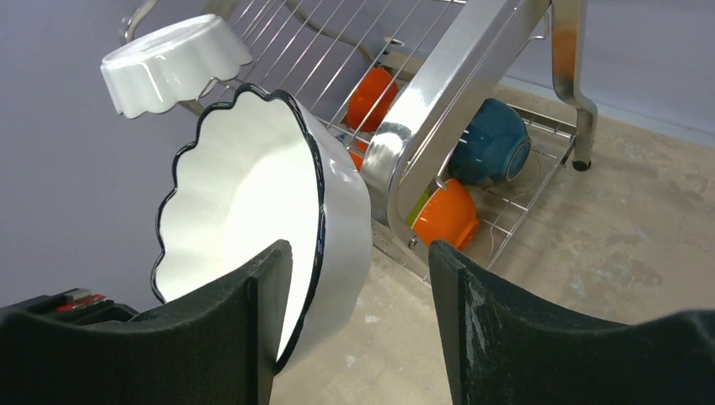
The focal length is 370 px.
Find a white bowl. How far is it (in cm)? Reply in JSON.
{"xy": [162, 71], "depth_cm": 30.7}
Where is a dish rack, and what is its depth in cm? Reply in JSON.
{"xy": [448, 44], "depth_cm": 17.3}
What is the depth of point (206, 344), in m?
0.067
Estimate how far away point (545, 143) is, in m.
0.546
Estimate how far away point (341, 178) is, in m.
0.142
